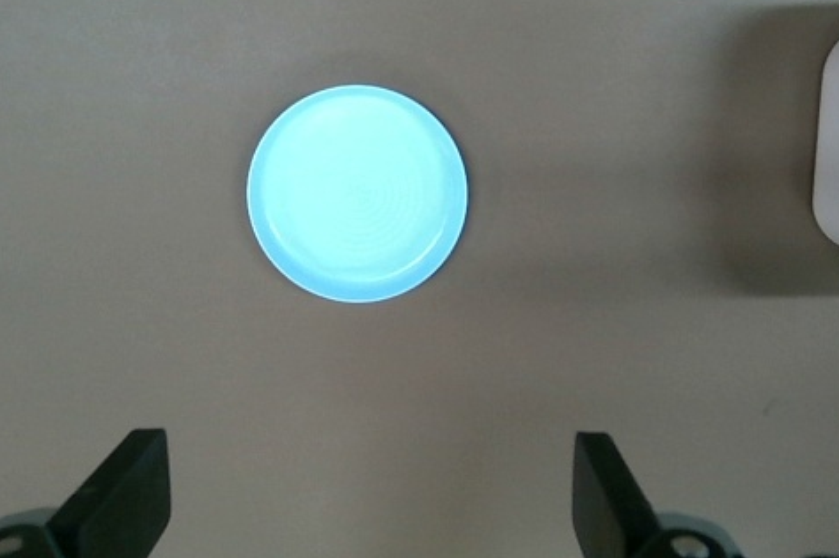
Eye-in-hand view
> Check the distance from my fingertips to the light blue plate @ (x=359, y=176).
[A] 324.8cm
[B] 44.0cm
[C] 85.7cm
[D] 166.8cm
B
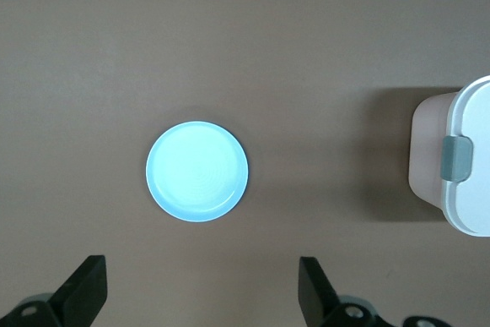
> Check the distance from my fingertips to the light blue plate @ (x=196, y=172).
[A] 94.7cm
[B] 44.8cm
B
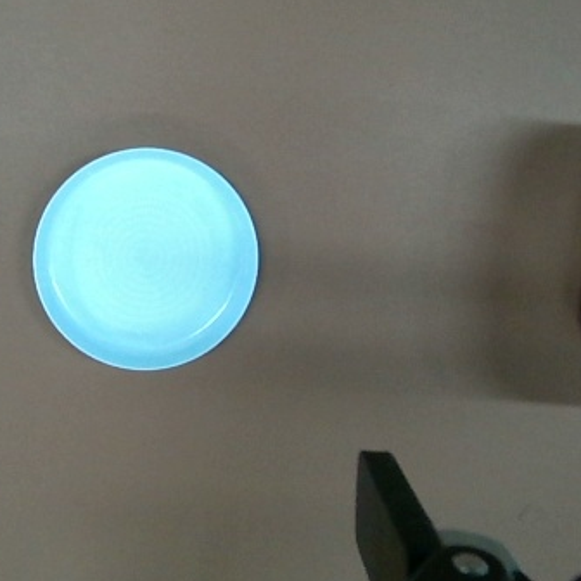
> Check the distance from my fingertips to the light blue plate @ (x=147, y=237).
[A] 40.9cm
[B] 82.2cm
A
